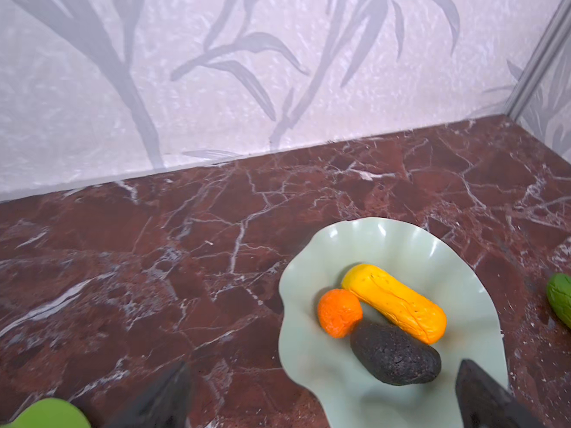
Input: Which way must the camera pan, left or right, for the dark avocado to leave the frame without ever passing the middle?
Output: left
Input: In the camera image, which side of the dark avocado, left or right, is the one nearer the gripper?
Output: left
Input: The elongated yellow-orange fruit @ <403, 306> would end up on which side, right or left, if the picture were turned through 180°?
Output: left
